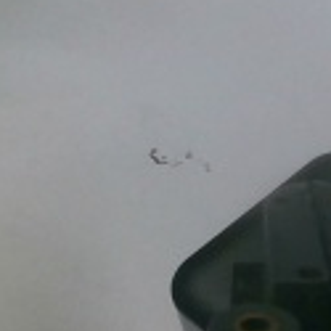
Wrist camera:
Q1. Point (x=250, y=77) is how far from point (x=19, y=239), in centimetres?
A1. around 13.0 cm

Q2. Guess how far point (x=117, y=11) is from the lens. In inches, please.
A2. around 14.3 in

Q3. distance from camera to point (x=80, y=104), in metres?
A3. around 0.289 m

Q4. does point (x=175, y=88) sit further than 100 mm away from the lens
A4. yes

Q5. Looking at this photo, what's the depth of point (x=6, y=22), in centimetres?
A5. around 38.0 cm

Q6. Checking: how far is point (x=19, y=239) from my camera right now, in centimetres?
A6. around 22.3 cm

